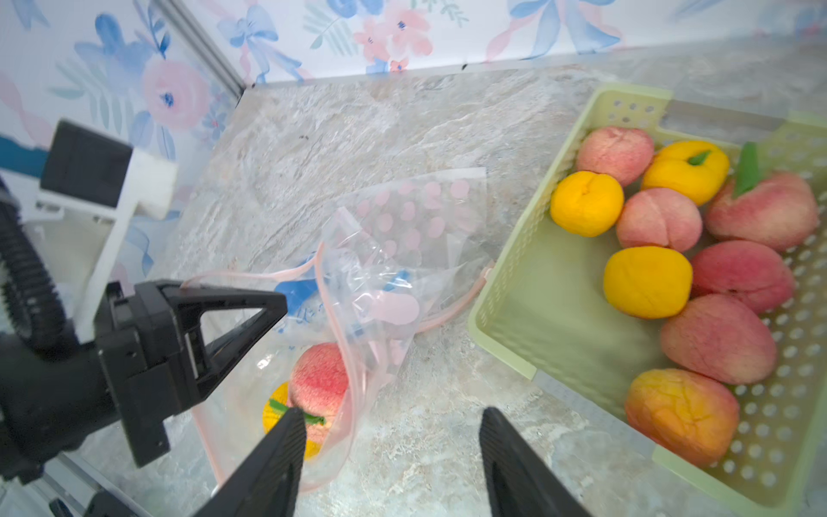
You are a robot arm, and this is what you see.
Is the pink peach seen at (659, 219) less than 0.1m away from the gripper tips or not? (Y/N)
N
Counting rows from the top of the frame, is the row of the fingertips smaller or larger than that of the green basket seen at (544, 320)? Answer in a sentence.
The row number is larger for the fingertips.
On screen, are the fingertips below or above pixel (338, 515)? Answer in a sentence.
In the image, the fingertips are above pixel (338, 515).
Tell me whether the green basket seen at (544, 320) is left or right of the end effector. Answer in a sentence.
The side of the gripper that the green basket seen at (544, 320) is on is the right.
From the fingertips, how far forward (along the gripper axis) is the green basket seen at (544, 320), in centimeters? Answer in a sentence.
The green basket seen at (544, 320) lies ahead of the gripper tips, along the gripper axis, by 19.9cm.
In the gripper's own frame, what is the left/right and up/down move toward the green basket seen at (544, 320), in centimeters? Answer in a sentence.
It's 16.4cm to the right and 11.3cm down in the gripper's frame.
